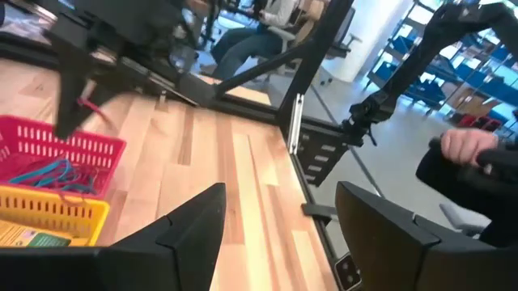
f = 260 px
For the yellow basket near (33, 208) to come early in a sideways sweep across the picture, which side should the sweep start on, right or left? -> left
Dragging the red basket near (29, 141) to the left in the image: away from the centre or toward the centre? -> away from the centre
A hand reaching in from which edge of the photo is more likely to knock the red basket near (29, 141), right or left? -> left
